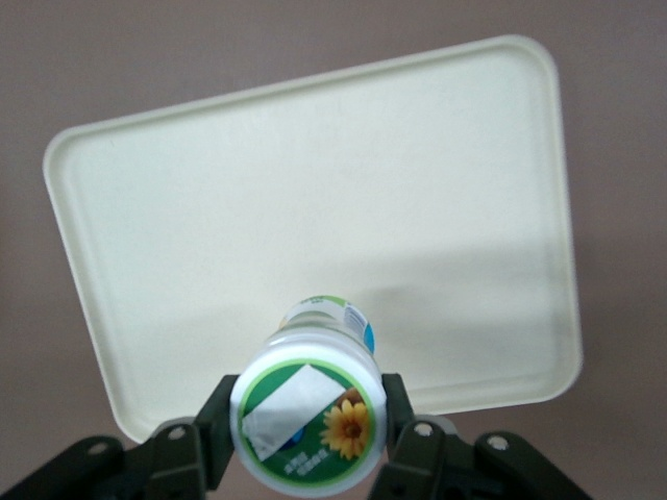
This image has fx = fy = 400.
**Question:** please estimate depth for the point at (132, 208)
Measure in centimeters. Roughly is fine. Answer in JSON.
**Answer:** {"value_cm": 33}

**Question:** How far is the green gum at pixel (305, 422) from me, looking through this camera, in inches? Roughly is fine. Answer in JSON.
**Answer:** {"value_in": 5}

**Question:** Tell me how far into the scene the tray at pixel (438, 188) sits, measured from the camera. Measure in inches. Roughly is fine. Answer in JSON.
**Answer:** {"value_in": 12}

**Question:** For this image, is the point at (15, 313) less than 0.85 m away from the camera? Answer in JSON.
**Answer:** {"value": true}

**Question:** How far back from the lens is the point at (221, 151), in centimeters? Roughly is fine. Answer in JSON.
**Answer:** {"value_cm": 32}

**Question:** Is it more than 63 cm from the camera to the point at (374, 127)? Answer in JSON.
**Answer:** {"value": false}

